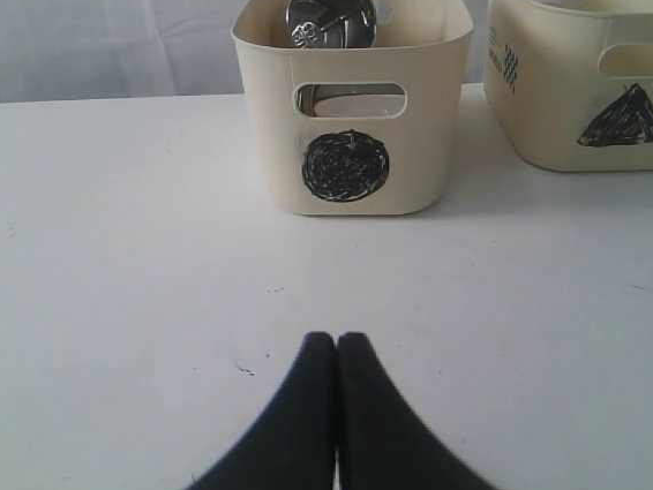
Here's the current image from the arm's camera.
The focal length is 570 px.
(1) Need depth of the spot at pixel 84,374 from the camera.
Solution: 34.7 centimeters or so.
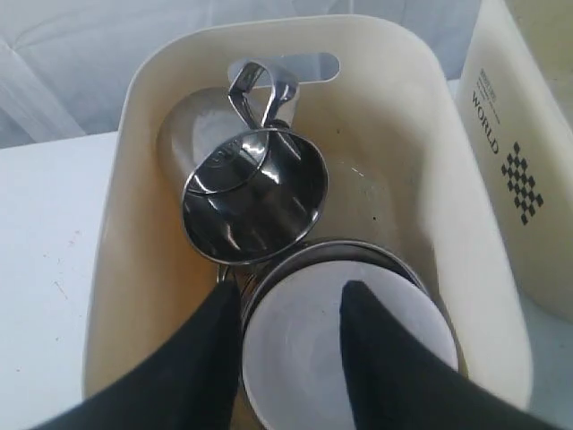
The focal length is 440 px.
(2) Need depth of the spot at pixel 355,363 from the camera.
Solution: 7.8 centimeters or so.
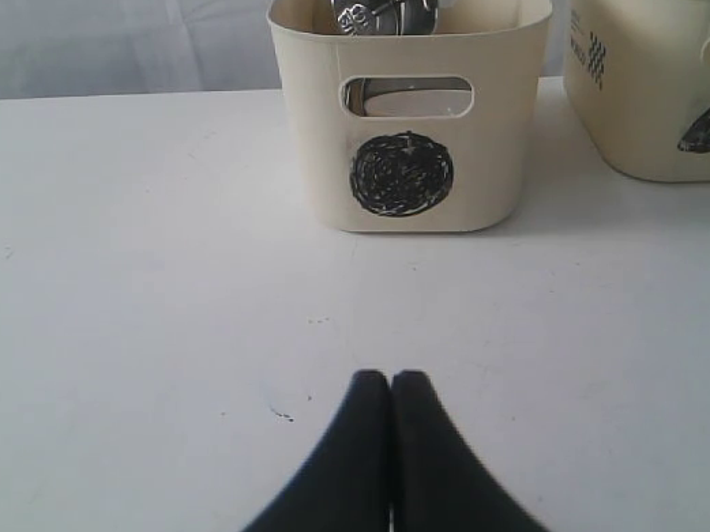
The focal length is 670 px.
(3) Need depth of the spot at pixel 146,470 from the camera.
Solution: 32.3 centimeters or so.
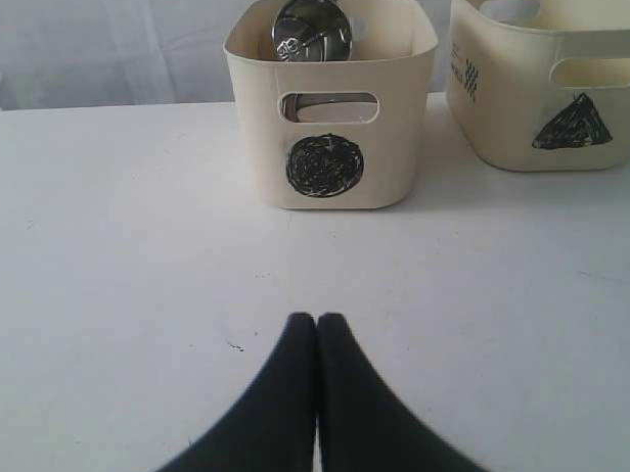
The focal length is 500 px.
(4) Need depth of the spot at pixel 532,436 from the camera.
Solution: 28.4 centimeters or so.
